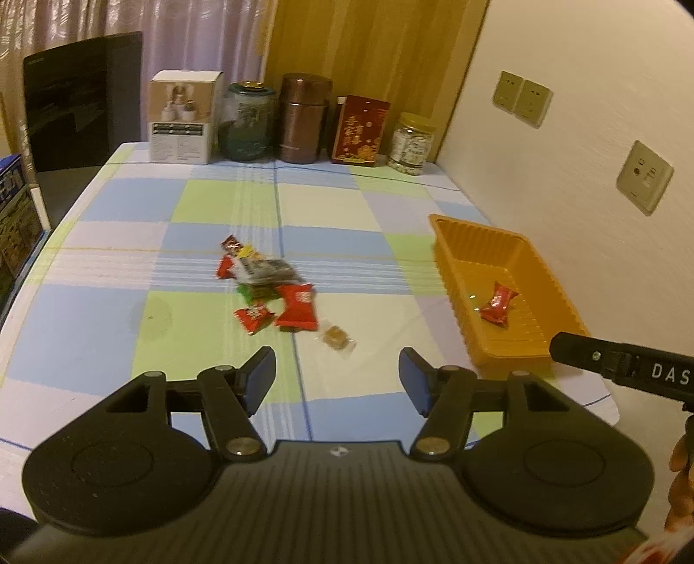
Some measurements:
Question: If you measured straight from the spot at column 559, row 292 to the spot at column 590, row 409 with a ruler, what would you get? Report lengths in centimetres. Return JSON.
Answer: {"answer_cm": 19.3}

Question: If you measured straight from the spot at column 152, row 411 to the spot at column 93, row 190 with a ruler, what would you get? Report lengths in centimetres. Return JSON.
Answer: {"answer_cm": 62.2}

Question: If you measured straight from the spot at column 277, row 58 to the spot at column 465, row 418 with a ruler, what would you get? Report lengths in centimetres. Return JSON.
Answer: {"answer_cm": 77.4}

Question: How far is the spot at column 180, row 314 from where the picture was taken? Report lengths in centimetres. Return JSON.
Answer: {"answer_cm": 34.6}

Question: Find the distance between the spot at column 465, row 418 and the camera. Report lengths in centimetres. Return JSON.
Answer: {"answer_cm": 7.0}

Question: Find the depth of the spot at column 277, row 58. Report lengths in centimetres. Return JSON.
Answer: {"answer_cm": 61.1}

